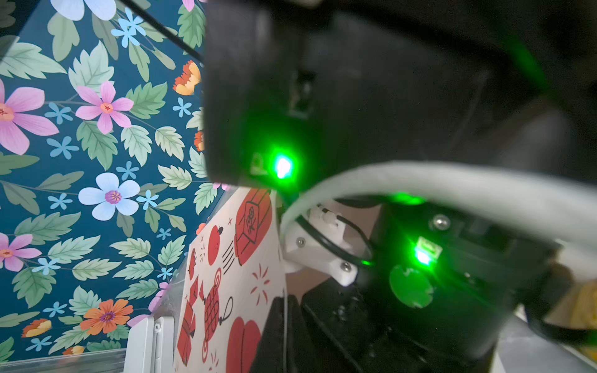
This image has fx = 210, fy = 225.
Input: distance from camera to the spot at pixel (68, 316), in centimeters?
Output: Depth: 40.4 centimeters.
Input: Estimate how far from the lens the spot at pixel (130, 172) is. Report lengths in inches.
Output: I'd say 15.2 inches.
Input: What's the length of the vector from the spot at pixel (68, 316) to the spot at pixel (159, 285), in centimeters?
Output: Estimated: 15.5 centimeters.
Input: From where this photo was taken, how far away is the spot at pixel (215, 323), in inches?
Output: About 6.5 inches.
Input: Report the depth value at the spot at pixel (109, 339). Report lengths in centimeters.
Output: Its depth is about 46.9 centimeters.
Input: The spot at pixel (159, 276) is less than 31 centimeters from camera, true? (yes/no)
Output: No
